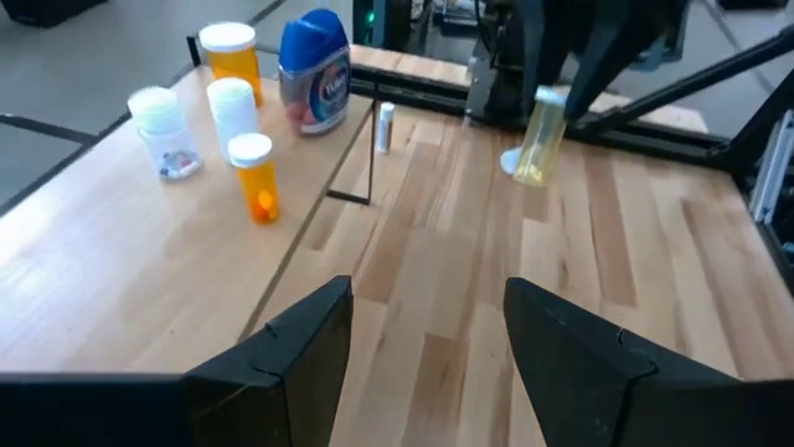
Q1. How far ahead of your fingertips is the white cap at pixel (227, 36), counting only the way the gripper faces?
A1. ~11.0 inches

Q2. Would the tool's pointing direction hit within 2 inches of the small orange bottle at pixel (252, 144)? (Y/N)
A2. N

Q3. Tell me the sideways offset of the white cap at pixel (227, 36) relative to the end effector.
A3. 6.2 inches to the left

Q4. What is the up/down distance the TCP must travel in the tool frame to align with the white cap at pixel (227, 36)?
A4. 3.6 inches up

